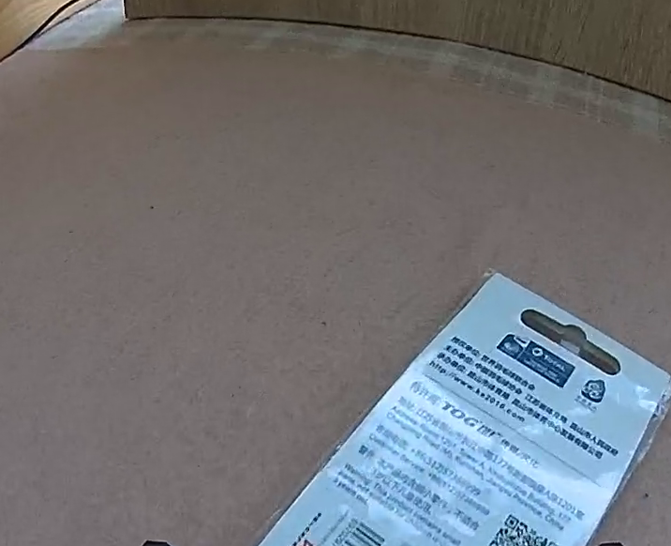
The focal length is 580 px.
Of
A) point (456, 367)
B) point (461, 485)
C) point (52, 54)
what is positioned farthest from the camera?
point (52, 54)

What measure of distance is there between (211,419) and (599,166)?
0.163 metres

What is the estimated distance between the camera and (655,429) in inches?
4.80

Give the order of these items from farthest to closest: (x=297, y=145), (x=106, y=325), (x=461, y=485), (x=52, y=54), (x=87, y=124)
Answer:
(x=52, y=54), (x=87, y=124), (x=297, y=145), (x=106, y=325), (x=461, y=485)

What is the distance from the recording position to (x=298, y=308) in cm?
15.9

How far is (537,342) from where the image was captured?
14.0cm

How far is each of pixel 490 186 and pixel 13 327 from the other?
0.539 ft

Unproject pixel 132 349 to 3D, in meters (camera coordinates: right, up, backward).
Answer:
(-0.057, -0.020, -0.154)

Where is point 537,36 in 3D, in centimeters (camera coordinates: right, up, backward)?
(9.5, 12.2, -25.8)

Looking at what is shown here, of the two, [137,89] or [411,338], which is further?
[137,89]

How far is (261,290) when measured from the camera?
165 mm

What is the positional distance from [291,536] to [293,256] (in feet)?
0.281

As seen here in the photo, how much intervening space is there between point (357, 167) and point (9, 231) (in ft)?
0.443

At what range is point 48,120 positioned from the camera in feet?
0.858

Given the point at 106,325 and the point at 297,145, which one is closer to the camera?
the point at 106,325

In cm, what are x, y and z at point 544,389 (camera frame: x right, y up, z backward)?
(5.0, -2.7, -13.0)

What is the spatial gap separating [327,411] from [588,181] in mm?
129

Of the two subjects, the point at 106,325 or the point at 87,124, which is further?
the point at 87,124

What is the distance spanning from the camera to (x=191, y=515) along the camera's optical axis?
11.9cm

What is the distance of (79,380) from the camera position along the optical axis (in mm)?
148

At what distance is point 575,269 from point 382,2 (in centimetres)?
19.3

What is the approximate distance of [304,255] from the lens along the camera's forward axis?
173 mm

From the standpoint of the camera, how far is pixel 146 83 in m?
0.272
